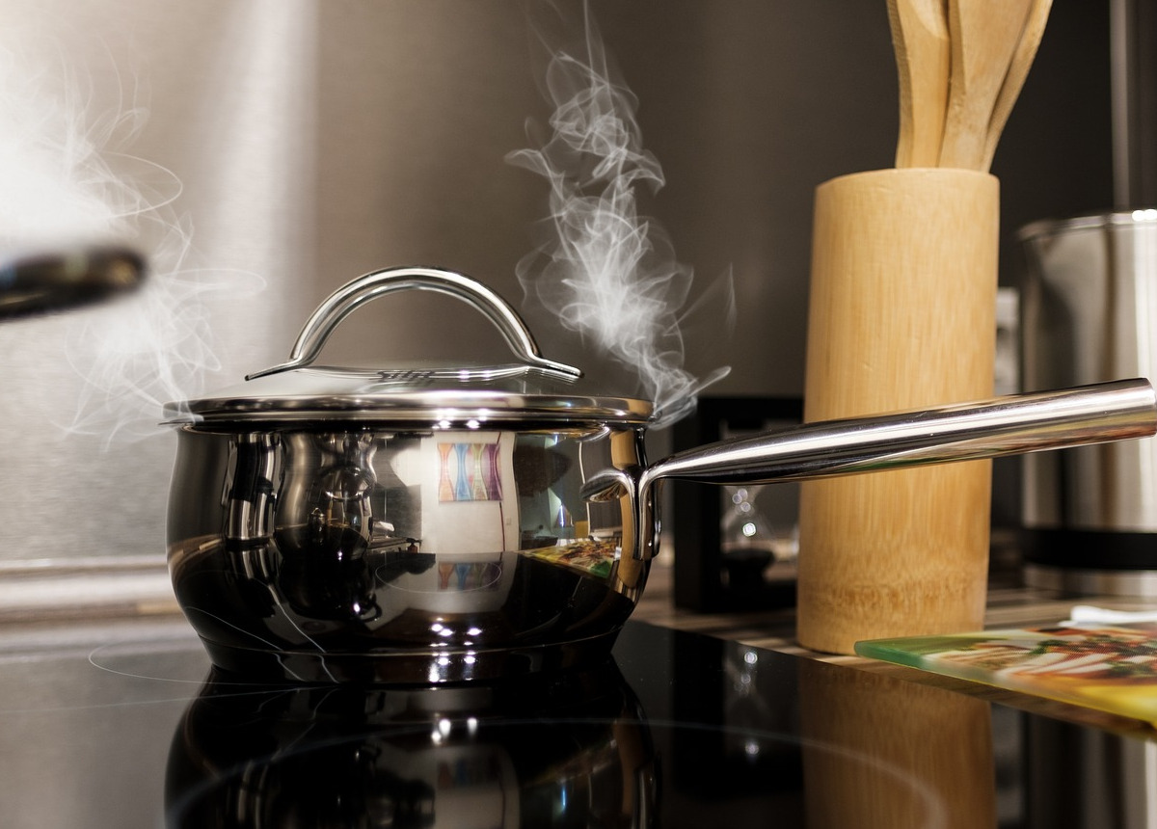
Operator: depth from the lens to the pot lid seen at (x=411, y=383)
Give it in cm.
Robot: 52.5 centimetres, roughly.
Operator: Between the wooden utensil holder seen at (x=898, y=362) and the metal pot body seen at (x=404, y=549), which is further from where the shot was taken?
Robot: It would be the wooden utensil holder.
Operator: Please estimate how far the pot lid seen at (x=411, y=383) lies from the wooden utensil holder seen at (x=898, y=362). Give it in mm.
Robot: Approximately 213 millimetres.
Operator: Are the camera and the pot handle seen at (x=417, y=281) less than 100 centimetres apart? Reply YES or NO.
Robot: YES.
